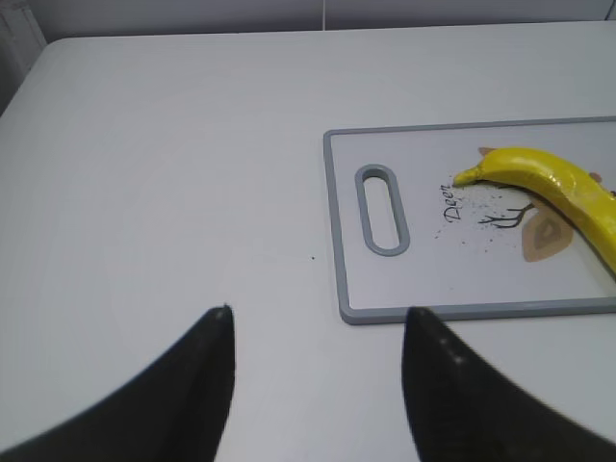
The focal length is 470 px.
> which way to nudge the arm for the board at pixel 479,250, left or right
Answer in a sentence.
Compared with the jaws, the board at pixel 479,250 is off to the right.
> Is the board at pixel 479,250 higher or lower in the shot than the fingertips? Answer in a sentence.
The board at pixel 479,250 is higher in the shot.
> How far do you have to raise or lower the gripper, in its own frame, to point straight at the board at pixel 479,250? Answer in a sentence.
The TCP, moving up or down in the end effector's frame to center on the board at pixel 479,250, needs to go 9.7 cm down.
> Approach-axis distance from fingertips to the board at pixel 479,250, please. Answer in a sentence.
Only counting the approach direction, the board at pixel 479,250 is forward of the fingertip plane by 27.2 cm.
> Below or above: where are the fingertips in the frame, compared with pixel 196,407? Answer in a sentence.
In the frame, the fingertips are above pixel 196,407.
